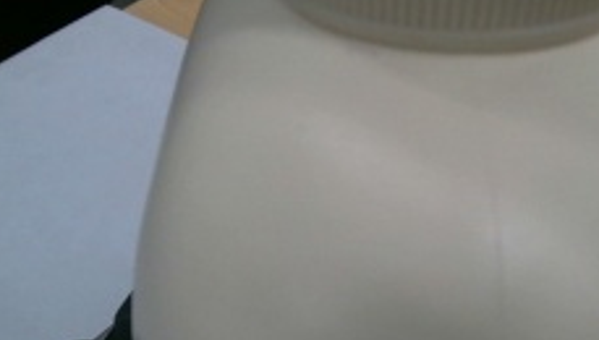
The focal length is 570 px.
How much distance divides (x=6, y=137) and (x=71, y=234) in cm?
8.9

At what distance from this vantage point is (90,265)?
0.864 feet

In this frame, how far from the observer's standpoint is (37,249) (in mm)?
272

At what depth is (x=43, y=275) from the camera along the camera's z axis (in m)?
0.261

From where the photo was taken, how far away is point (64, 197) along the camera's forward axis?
0.295 meters

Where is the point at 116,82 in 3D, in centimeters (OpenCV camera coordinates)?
(-10.9, -5.2, 35.8)

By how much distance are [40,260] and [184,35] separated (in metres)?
0.193

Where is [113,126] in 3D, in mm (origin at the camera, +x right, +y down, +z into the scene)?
(-103, -23, 330)

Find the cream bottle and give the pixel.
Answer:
(459, 252)

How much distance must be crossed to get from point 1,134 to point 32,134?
18 millimetres

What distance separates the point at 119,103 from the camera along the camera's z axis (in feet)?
1.128

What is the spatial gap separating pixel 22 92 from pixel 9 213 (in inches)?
3.79

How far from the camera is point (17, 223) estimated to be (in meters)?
0.284

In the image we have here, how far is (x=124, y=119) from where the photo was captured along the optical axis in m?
0.334

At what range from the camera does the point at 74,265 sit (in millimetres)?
264
